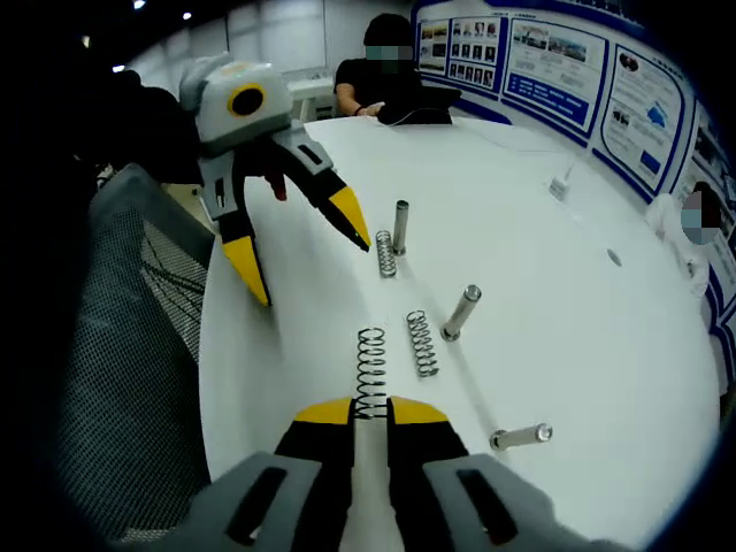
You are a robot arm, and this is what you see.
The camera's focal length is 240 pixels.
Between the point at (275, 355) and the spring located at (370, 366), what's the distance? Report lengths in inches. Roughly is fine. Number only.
3
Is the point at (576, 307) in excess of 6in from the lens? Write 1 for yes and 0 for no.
1
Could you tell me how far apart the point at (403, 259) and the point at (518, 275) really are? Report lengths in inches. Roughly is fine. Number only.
5
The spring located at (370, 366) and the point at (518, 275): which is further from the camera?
point at (518, 275)
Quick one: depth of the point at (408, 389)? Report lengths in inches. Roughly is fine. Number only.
6
